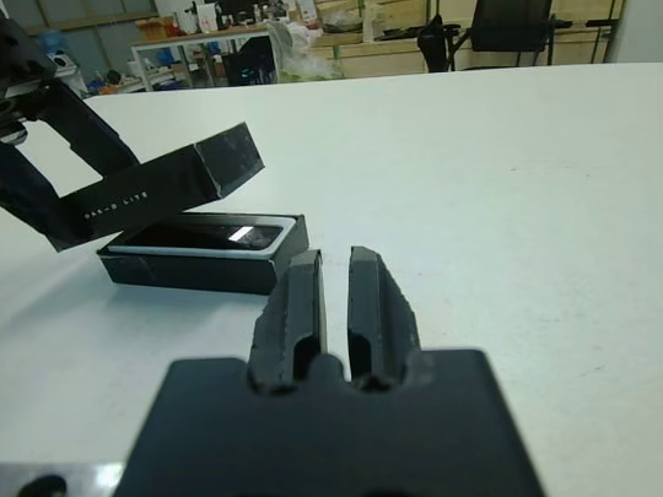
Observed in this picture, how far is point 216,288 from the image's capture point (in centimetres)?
19.6

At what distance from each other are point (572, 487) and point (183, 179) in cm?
19.3

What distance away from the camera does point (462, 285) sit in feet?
0.583

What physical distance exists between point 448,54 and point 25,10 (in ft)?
12.004

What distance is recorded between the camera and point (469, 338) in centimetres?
15.0

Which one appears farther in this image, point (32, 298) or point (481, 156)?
point (481, 156)

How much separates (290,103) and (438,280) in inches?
17.57

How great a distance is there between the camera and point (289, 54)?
2422 mm

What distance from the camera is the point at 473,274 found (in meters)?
0.184

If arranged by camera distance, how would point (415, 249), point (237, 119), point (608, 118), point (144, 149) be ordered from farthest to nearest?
1. point (237, 119)
2. point (144, 149)
3. point (608, 118)
4. point (415, 249)

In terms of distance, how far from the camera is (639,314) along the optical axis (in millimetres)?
150

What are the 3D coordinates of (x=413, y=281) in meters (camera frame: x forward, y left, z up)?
(0.185, -0.042, -0.017)

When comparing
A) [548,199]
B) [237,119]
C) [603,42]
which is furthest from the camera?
[603,42]

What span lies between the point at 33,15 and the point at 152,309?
178.73 inches

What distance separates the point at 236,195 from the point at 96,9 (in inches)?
184.24

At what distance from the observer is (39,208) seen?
186 millimetres

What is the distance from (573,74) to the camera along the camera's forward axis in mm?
505

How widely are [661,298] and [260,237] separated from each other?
0.189 meters

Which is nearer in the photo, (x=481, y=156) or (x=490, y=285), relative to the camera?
(x=490, y=285)

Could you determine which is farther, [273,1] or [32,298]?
[273,1]

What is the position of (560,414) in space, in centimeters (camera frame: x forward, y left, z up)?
(11.8, -7.7, -5.6)

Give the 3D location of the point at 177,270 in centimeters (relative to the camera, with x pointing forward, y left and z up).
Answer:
(19.6, 8.2, -1.2)

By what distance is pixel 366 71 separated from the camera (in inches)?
99.65
